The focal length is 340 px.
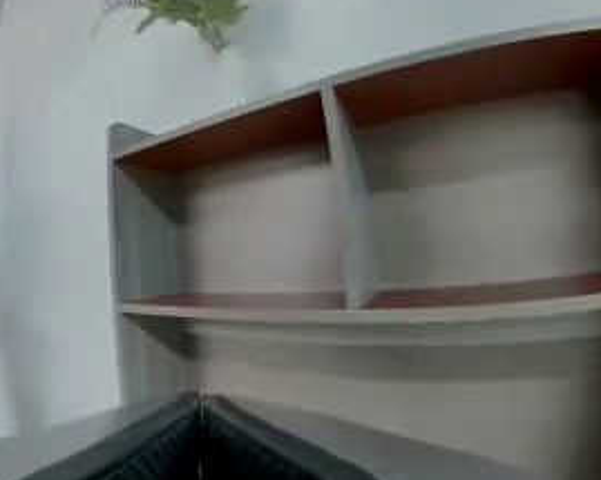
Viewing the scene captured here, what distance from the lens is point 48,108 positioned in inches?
29.06

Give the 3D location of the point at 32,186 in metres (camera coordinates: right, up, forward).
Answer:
(-0.752, 0.154, 0.752)

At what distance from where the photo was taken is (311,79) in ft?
1.612

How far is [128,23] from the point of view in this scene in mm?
633

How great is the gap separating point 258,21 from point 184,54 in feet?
0.539

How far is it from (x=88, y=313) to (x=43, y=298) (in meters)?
0.208

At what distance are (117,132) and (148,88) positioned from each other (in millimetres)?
264

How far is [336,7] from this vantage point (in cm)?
47.9

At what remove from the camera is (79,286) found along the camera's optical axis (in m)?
0.665

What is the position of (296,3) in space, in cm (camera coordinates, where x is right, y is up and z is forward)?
(1.3, 38.9, 49.9)

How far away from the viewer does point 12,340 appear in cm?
77.5

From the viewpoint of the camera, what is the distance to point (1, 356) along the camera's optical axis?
804 millimetres

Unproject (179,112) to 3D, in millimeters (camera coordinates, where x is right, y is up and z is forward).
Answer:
(-215, 240, 574)

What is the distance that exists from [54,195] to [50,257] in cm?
16.9

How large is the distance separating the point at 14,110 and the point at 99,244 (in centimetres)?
70.7

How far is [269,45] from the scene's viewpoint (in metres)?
0.513

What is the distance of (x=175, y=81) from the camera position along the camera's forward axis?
57.9cm

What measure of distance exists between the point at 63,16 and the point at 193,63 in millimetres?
643
